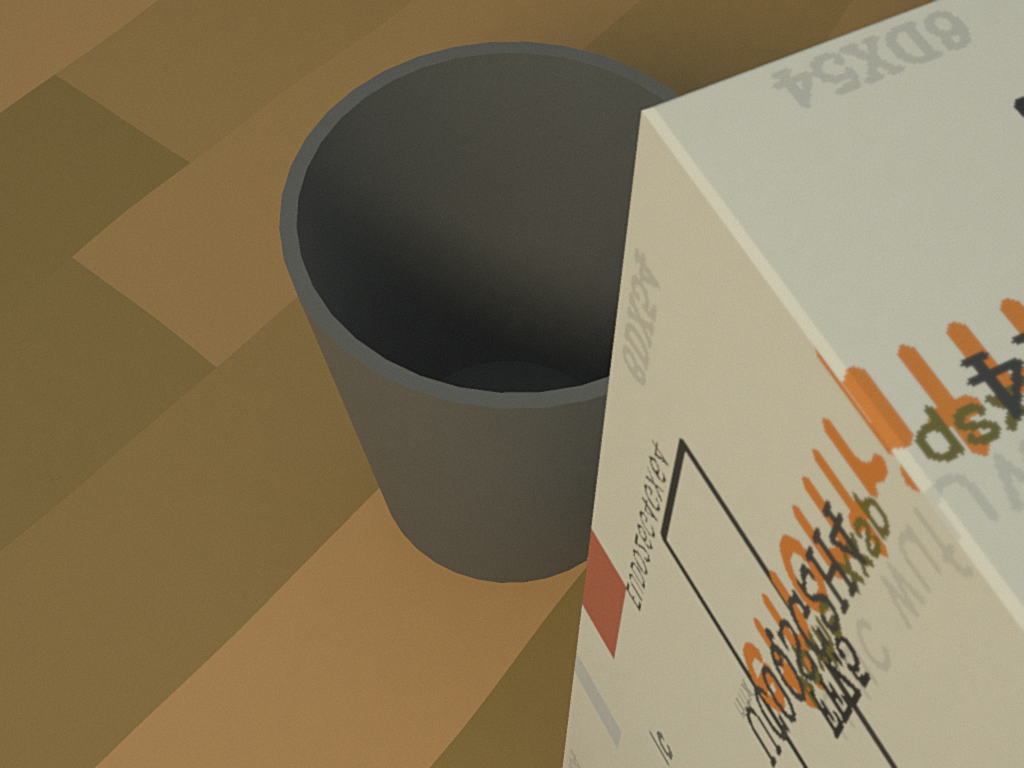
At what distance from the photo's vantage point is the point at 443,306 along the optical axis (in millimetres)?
338

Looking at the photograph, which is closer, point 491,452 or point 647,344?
point 647,344

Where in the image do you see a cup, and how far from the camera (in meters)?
(474,288), 0.338 meters

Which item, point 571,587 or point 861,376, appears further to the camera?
point 571,587

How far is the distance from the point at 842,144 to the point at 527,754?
196mm

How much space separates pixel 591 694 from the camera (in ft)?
0.84

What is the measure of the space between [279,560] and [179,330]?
67mm

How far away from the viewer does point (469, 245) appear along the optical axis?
1.077ft

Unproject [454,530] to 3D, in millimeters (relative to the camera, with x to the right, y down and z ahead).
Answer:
(-11, 29, 308)

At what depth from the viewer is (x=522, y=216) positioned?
32.4cm

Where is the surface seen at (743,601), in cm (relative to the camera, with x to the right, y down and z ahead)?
(2.6, 2.4, 17.2)

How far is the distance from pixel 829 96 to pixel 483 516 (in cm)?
16.2

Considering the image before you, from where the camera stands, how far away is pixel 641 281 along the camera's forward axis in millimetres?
163

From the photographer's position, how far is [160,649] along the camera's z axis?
1.058 feet

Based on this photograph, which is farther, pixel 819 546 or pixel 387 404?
pixel 387 404

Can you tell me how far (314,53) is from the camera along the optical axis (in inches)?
16.39

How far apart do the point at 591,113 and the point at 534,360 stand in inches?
2.96

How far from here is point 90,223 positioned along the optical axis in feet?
1.26
